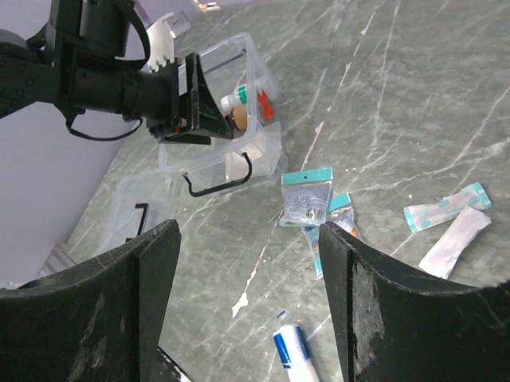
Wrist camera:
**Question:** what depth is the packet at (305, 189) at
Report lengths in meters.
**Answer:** 0.456 m

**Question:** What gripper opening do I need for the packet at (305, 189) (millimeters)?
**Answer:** 68 mm

